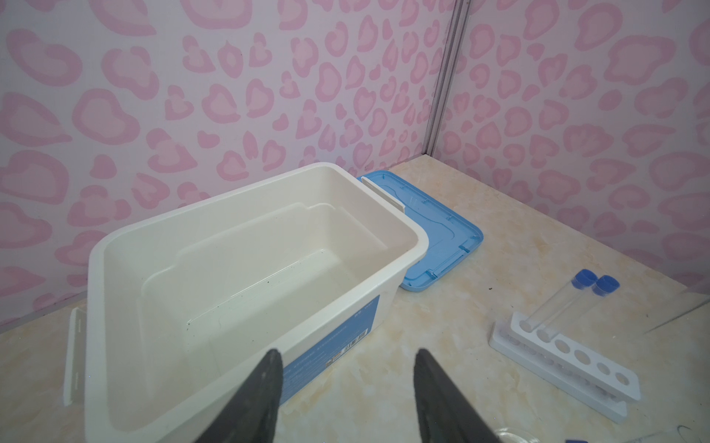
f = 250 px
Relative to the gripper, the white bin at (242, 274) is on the left.
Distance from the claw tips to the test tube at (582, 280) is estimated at 13 in.
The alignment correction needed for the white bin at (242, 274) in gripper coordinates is 7 in left and 7 in down.
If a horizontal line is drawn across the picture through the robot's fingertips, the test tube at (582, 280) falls above it.
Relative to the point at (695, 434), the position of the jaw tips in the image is higher.
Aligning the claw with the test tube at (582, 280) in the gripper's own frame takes 10 in right and 4 in down.
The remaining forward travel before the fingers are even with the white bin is 11 in.
